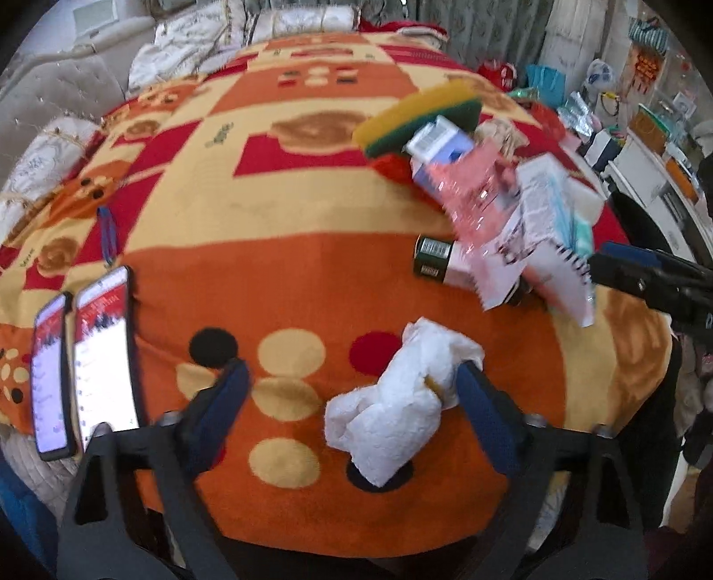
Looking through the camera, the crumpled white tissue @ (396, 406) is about 94 millimetres away.
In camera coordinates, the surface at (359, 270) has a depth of 179 millimetres.
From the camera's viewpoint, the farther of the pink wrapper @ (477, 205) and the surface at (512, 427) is the pink wrapper @ (477, 205).
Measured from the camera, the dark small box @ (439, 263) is 159 millimetres away.
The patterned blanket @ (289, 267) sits 180 millimetres from the camera.
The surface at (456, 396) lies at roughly 108 millimetres from the camera.
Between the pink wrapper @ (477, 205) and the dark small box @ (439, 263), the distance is 45 millimetres.
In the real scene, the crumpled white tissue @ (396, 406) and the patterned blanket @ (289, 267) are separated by 119 millimetres, point to point.
